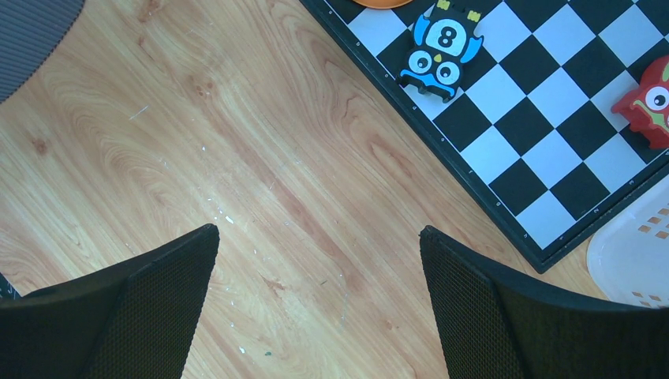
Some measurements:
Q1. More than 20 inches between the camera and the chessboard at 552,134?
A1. no

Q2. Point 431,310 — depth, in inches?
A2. 12.2 inches

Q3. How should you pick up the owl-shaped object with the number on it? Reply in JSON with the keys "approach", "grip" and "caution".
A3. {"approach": "come down from above with the jaws open on either side of its body", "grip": "close gently across the sides of the body", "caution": "lift straight up so it doesn't drag across the surface beneath it"}

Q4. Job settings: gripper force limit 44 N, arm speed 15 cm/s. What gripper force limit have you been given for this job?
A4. The gripper force limit is 44 N.

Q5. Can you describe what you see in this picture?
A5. Two dark gripper fingers reach over a wood-grain surface, with a checkered board holding a dark blue owl figure and a red figure at the upper right, and part of a white perforated plastic item beside it.

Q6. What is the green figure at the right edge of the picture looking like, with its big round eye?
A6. It's red, not green; it looks like an animal figure.

